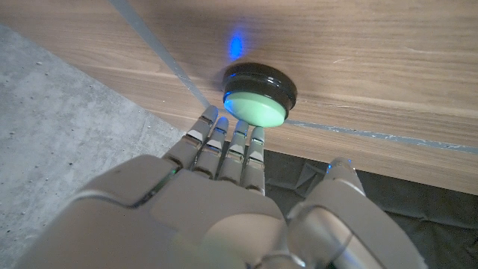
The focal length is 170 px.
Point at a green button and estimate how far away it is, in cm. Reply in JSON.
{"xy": [256, 97], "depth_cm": 14.5}
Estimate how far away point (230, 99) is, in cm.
15.7
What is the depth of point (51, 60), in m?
0.25
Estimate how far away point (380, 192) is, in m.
0.43
